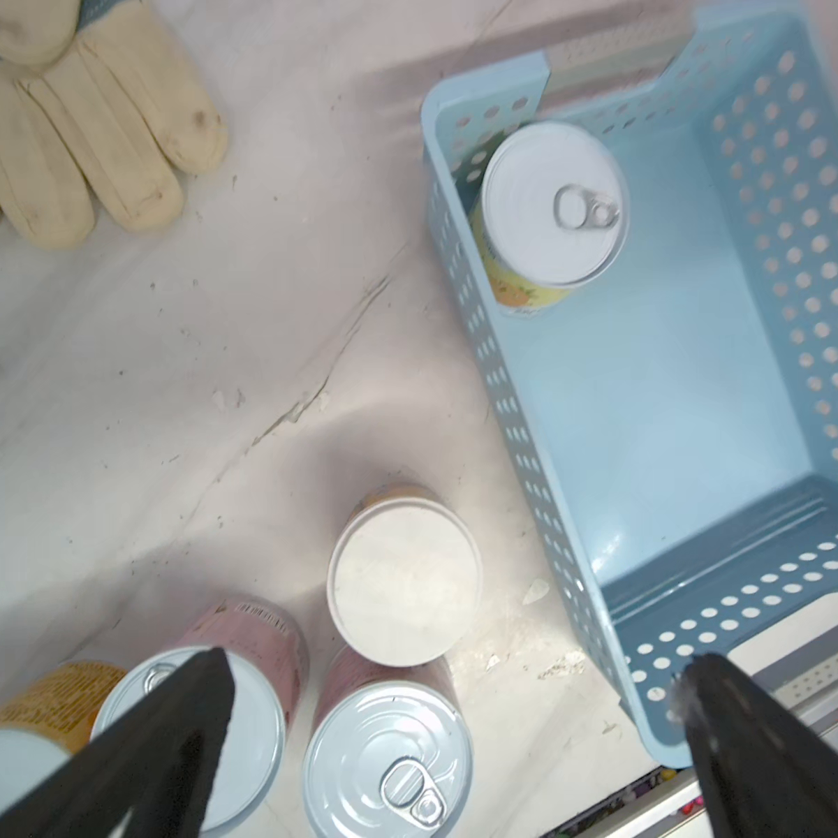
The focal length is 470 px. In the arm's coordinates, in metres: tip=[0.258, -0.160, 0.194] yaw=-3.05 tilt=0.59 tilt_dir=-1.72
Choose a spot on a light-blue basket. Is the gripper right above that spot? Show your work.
Light-blue basket: pixel (737, 446)
Where the gripper would land: (424, 566)
Gap right in the image ~ 0.211 m
Gap up in the image ~ 0.051 m
Image right, in the arm's axes = (cos(yaw), sin(yaw)) = (cos(-3.05), sin(-3.05)) = (-0.996, -0.091)
Image up, in the arm's axes = (-sin(yaw), cos(yaw)) = (0.091, -0.996)
Move = gap right * image right + gap up * image up = 0.211 * (-0.996, -0.091) + 0.051 * (0.091, -0.996) = (-0.206, -0.070) m
Goal = tip + move = (0.258, -0.160) + (-0.206, -0.070) = (0.052, -0.230) m
Distance to move = sqrt((-0.206)**2 + (-0.070)**2) = 0.218 m
Lined up (within 0.02 m)? 0.218 >= 0.02, so no
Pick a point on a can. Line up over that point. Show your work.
Can: pixel (551, 211)
Where the gripper would land: (424, 566)
Gap right in the image ~ 0.061 m
Gap up in the image ~ 0.155 m
Image right, in the arm's axes = (cos(yaw), sin(yaw)) = (cos(-3.05), sin(-3.05)) = (-0.996, -0.091)
Image up, in the arm's axes = (-sin(yaw), cos(yaw)) = (0.091, -0.996)
Move = gap right * image right + gap up * image up = 0.061 * (-0.996, -0.091) + 0.155 * (0.091, -0.996) = (-0.047, -0.160) m
Goal = tip + move = (0.258, -0.160) + (-0.047, -0.160) = (0.211, -0.320) m
Distance to move = sqrt((-0.047)**2 + (-0.160)**2) = 0.167 m
Lined up already (within 0.02 m)? 0.167 >= 0.02, so no
